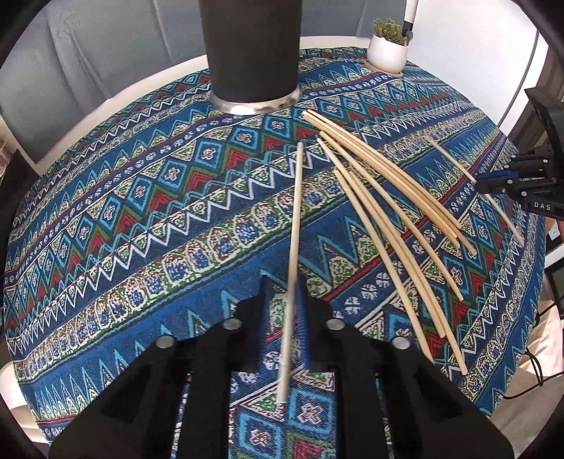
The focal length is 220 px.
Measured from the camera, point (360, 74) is 10.1 inches away.
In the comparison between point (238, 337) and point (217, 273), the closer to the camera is point (238, 337).
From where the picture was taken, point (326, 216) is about 5.9 inches away.
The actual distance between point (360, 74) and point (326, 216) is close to 10.7 inches.
